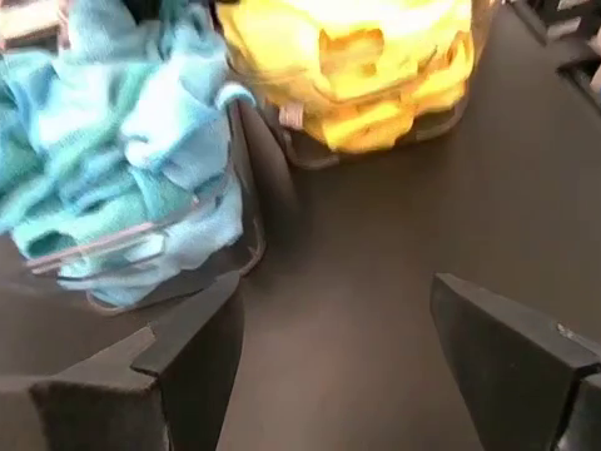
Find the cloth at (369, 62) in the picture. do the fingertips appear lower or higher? lower
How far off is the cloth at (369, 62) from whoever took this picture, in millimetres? 250 mm
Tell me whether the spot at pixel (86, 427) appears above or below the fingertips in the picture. below
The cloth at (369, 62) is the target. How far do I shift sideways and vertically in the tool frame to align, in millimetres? right by 31 mm and up by 67 mm
